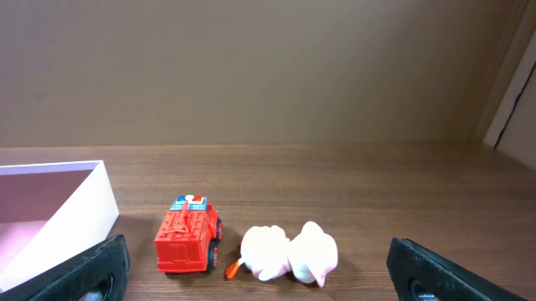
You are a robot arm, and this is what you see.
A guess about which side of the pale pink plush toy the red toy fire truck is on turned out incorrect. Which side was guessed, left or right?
right
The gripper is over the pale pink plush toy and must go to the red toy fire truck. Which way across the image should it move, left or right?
left
